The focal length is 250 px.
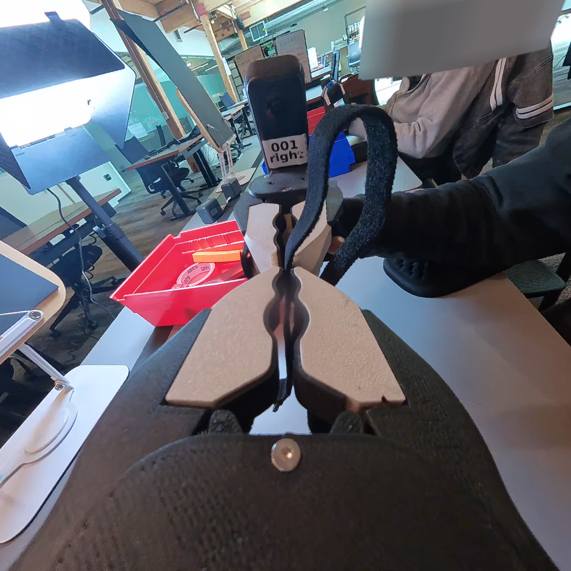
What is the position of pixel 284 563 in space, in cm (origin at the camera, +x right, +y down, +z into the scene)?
(0.0, 4.2, 3.7)

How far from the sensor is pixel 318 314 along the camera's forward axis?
9.2 cm

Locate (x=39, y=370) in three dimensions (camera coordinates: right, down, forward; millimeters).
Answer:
(-1678, 579, 1695)

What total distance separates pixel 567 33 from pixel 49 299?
4.29m

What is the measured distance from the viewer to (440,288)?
34.5 centimetres

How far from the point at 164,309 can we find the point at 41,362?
0.618 ft

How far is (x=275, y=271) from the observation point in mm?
119

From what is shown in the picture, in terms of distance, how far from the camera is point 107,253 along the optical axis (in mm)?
3222

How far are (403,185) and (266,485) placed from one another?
710mm

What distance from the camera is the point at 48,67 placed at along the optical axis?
0.31 m

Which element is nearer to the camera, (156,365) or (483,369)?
(156,365)

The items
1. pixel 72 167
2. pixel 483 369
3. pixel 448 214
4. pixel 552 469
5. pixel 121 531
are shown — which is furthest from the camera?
pixel 72 167

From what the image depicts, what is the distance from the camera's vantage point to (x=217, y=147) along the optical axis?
37.32 inches

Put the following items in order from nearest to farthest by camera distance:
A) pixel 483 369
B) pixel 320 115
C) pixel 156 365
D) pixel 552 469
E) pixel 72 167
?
pixel 156 365 → pixel 552 469 → pixel 483 369 → pixel 72 167 → pixel 320 115

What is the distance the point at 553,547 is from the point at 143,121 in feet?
21.41

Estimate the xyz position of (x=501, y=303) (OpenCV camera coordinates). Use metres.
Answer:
(0.280, 0.022, 0.314)

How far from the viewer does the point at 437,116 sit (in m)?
0.76

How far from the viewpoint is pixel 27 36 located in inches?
11.86

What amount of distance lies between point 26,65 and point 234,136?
0.95 meters

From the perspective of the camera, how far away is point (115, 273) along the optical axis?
2.66 metres

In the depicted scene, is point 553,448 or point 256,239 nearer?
point 256,239

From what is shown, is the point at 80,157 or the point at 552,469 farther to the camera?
the point at 80,157

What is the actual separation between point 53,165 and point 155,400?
0.69 metres
